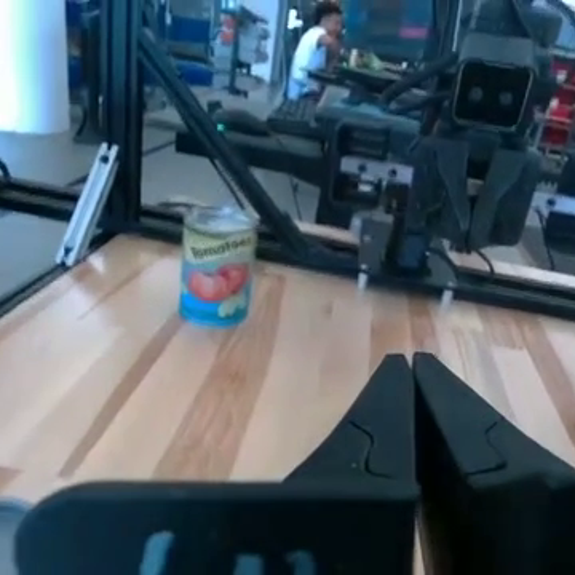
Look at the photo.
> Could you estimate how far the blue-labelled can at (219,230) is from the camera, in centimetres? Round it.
46 cm
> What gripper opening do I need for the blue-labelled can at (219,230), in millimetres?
63 mm
